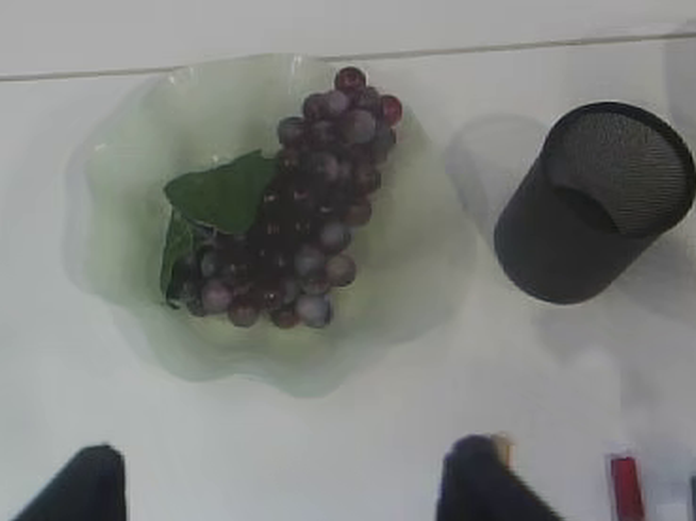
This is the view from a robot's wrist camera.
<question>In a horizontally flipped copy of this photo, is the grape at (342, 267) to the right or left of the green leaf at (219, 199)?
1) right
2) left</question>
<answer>2)</answer>
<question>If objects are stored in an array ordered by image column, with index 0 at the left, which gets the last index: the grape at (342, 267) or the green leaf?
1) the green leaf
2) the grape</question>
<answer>2)</answer>
